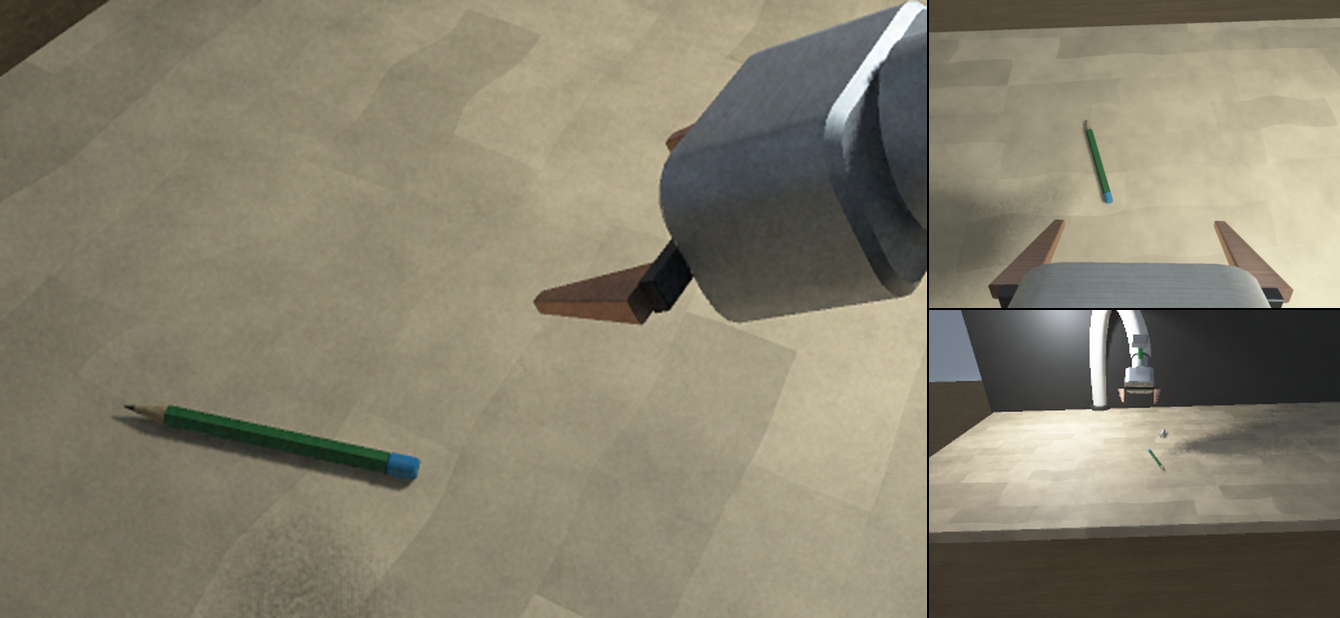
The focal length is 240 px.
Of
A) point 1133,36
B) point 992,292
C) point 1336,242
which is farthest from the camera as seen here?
point 1133,36

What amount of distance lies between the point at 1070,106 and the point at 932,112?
19.6cm

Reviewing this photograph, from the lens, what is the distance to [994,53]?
40.3cm

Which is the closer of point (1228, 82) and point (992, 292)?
point (992, 292)

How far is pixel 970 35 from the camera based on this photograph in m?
0.423

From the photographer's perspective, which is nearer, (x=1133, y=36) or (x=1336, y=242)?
(x=1336, y=242)

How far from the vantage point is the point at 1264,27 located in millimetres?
438

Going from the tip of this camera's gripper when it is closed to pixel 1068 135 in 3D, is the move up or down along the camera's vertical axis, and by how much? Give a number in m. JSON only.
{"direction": "up", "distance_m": 0.067}

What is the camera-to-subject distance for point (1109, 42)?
16.44 inches

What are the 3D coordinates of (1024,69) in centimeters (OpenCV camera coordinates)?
(-17.6, -13.5, 38.8)

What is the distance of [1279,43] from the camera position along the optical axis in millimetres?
420

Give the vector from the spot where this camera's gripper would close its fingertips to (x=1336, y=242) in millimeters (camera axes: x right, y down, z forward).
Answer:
(225, 59, 127)

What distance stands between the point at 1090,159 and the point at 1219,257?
0.626ft

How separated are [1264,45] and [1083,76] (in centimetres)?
31.3

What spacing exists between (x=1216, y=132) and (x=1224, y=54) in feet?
0.519

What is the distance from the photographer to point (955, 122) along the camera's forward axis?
34.2cm

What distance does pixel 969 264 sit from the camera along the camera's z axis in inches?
10.26

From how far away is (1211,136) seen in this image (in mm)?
335

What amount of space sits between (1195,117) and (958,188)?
0.323 m

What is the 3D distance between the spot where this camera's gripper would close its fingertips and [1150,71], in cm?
29.7

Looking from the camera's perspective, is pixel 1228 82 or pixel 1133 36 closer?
pixel 1228 82

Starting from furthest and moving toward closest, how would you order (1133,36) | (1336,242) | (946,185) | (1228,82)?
(1133,36) > (1228,82) > (946,185) > (1336,242)

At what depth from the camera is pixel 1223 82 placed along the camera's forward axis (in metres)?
0.379

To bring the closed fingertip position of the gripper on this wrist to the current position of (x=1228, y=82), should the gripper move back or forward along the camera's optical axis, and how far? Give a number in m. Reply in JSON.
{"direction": "forward", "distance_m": 0.233}

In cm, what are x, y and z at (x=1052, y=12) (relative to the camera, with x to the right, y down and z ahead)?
(-47.2, -81.6, 140.0)

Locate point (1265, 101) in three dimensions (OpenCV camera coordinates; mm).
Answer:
(195, -78, 363)

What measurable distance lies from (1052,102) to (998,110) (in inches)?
3.00
